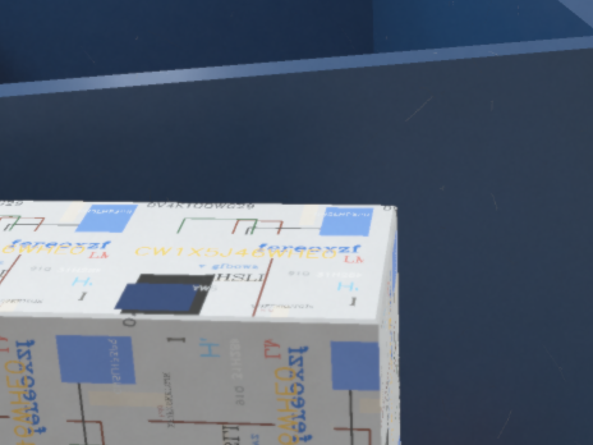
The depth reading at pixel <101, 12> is 782 mm.
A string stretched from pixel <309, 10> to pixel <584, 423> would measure 392 mm.
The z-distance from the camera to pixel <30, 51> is 785 mm.
